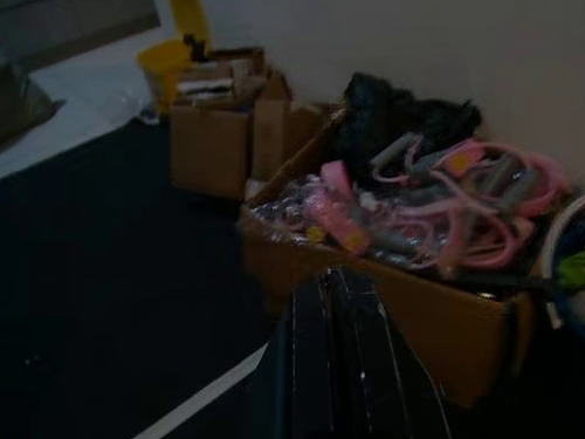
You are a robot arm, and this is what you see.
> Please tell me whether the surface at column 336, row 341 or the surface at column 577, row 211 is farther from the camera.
surface at column 577, row 211
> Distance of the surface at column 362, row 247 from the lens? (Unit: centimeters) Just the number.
79.0
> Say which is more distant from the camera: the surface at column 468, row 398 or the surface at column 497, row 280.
surface at column 468, row 398
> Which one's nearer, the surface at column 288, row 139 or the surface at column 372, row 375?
surface at column 372, row 375
